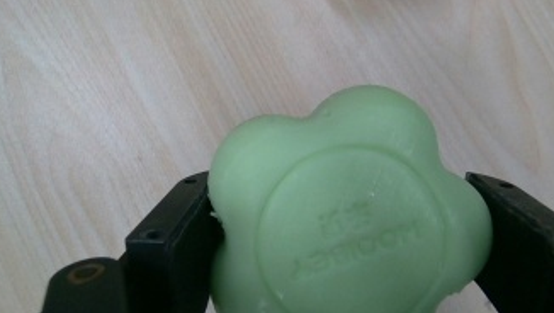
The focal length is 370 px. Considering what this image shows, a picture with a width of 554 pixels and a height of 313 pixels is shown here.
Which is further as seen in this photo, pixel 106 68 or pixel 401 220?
pixel 106 68

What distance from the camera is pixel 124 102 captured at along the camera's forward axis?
0.151 m

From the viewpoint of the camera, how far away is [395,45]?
0.152m

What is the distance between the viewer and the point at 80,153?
0.150 metres

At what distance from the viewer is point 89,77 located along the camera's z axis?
0.152 metres

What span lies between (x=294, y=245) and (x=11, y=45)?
0.149m

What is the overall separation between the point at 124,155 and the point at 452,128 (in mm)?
134

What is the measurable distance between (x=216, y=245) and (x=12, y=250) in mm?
111

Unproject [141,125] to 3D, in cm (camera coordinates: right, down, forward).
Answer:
(-5.3, -1.2, 15.1)

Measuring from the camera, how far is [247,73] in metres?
0.152

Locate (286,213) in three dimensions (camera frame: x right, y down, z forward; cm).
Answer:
(0.2, 1.1, 6.9)

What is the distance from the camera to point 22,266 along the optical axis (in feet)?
0.484

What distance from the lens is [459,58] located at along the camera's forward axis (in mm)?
152

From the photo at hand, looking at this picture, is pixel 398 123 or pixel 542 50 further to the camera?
pixel 542 50

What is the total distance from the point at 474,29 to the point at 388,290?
0.132 meters

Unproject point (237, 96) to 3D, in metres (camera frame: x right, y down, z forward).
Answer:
(-0.016, -0.024, 0.151)

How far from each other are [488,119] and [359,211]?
0.114 metres

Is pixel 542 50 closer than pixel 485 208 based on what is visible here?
No

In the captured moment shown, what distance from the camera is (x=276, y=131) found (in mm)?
74

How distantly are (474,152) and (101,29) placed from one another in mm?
161

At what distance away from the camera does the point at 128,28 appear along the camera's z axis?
153 mm
